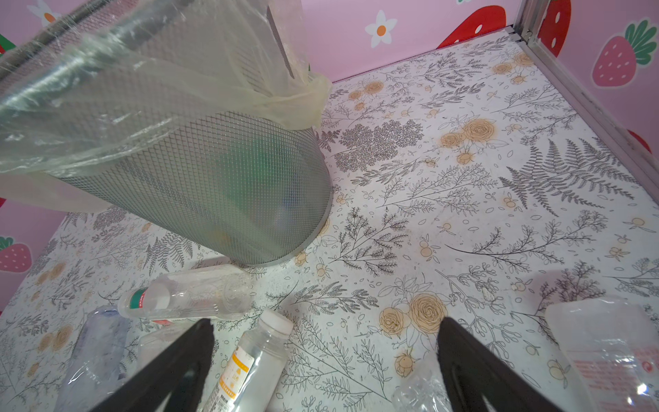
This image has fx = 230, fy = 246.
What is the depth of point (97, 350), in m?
0.37
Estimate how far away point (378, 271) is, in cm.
29.9
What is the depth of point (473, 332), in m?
0.24
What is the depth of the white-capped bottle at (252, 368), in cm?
24.3
